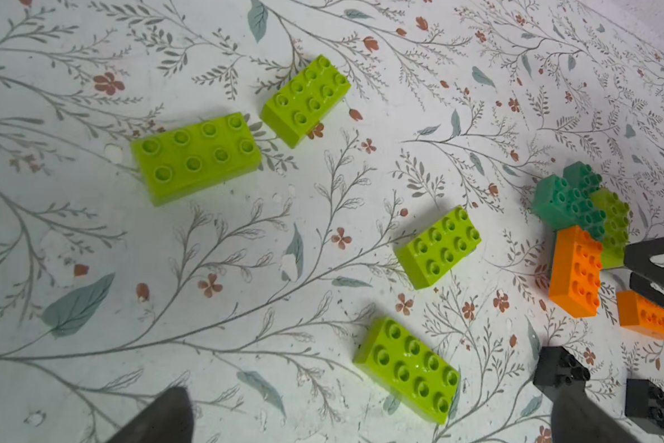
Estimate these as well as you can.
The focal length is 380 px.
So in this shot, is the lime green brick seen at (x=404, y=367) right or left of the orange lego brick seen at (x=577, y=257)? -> Left.
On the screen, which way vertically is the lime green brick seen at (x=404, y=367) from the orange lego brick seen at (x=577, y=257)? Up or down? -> Down.
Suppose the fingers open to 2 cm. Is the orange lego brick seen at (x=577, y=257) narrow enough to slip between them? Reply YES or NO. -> NO.
